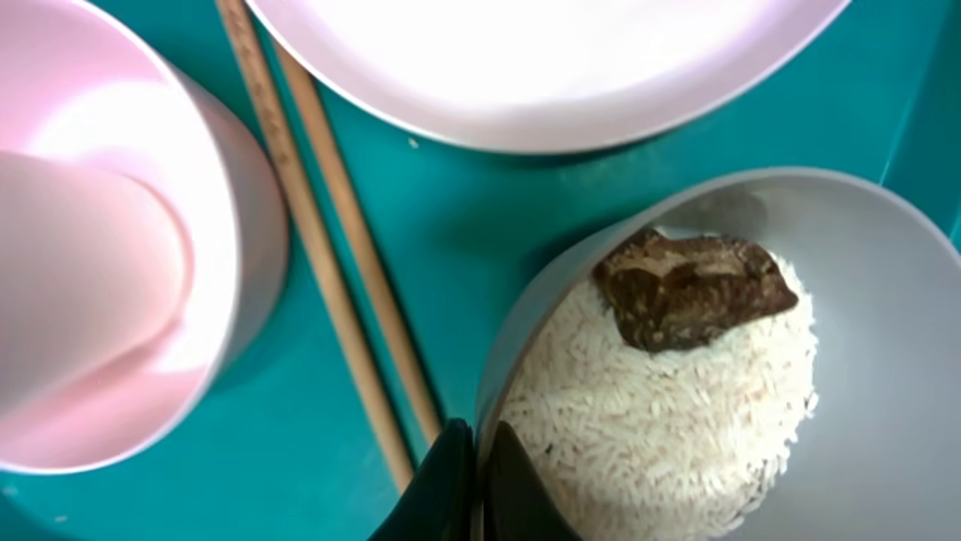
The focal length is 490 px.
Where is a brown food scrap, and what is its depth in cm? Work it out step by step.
Pixel: (692, 286)
Edges: (614, 312), (762, 249)
Size in the image = √((762 - 614)² + (312 - 249)²) = 161 px
True size ≈ 3.7 cm
Distance = focal length × true size / size in the image = 490 × 3.7 / 161 = 11.3 cm
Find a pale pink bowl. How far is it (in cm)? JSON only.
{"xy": [101, 110], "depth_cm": 14.6}
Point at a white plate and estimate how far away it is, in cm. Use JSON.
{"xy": [512, 75], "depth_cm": 14.0}
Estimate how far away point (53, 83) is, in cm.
13.5
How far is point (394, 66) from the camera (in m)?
0.140
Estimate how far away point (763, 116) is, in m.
0.141
